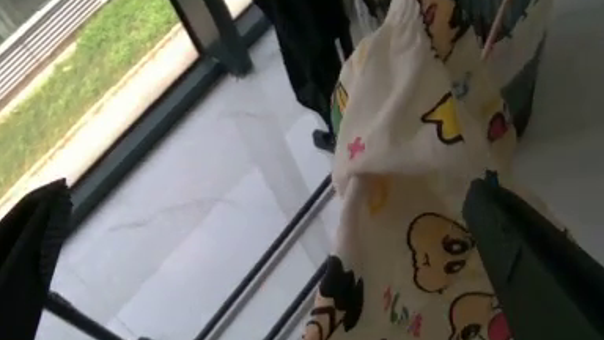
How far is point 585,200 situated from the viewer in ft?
3.514

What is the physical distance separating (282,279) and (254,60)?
0.678 m

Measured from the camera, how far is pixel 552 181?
3.640ft

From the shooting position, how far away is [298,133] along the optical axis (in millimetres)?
1295

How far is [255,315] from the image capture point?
1.051 m

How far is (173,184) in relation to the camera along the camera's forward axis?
1284mm

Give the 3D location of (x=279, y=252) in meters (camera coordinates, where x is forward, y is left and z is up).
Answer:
(1.121, 0.052, -0.181)

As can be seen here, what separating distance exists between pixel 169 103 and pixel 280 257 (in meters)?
0.566

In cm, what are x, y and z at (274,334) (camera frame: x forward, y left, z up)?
(101.9, 5.6, -33.1)

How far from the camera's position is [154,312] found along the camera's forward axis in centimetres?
108.4

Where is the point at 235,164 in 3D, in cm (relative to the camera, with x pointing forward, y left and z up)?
(128.2, 16.9, 1.3)

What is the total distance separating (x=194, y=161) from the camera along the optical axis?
131.3cm

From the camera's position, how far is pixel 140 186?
4.274 feet

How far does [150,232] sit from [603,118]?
101.1cm

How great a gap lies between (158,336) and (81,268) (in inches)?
11.54

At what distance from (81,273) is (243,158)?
19.27 inches

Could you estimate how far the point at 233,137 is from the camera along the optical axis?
1.331 meters

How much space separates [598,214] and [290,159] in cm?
62.4
